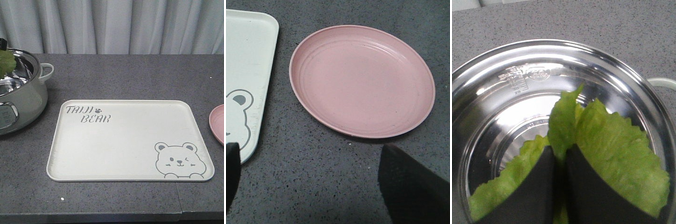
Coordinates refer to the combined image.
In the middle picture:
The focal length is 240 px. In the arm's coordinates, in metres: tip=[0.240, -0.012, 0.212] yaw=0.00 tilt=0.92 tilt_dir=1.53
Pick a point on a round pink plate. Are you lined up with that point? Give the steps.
Round pink plate: pixel (360, 80)
Where the gripper would land, going straight down: (302, 206)
Offset right in the image ~ 0.079 m
Offset up in the image ~ 0.172 m
Image right, in the arm's axes = (cos(yaw), sin(yaw)) = (cos(0.00), sin(0.00)) = (1.000, 0.000)
Image up, in the arm's axes = (-sin(yaw), cos(yaw)) = (0.000, 1.000)
Move = offset right * image right + offset up * image up = 0.079 * (1.000, 0.000) + 0.172 * (0.000, 1.000) = (0.079, 0.172) m
New position = tip + move = (0.240, -0.012) + (0.079, 0.172) = (0.319, 0.160) m
Length of the move = sqrt(0.079**2 + 0.172**2) = 0.189 m
Lined up (within 0.02 m)? 0.189 >= 0.02, so no
